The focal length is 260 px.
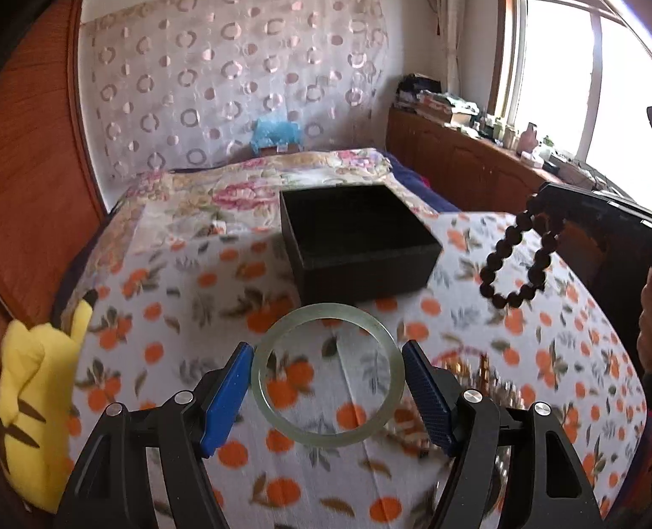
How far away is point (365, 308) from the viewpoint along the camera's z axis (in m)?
0.23

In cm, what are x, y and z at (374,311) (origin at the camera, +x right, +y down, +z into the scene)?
(4.4, 4.2, 23.0)

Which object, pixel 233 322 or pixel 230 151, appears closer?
pixel 233 322

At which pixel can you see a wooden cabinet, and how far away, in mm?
[465,164], 1388 mm

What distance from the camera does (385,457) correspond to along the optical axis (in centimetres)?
13.6

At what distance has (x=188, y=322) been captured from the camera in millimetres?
210

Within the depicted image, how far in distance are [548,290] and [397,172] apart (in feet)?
3.67

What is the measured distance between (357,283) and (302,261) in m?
0.05

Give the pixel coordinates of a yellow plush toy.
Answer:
(37, 393)

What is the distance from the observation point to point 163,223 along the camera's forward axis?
32.55 inches

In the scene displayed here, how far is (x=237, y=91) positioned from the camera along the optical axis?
1.50 metres

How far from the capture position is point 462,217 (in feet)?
1.21

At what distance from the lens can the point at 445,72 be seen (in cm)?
149.7

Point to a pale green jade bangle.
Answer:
(261,384)

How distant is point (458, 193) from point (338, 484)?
68.58 inches

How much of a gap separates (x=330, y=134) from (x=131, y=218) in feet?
5.34

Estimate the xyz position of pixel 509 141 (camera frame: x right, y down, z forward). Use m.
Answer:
(1.162, -0.808, 1.219)

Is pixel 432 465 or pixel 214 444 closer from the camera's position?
pixel 214 444

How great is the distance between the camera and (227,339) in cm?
20.1

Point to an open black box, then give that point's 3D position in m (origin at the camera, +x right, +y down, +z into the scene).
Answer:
[359,245], at (0.037, -0.022, 0.292)

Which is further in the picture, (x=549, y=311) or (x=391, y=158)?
(x=391, y=158)
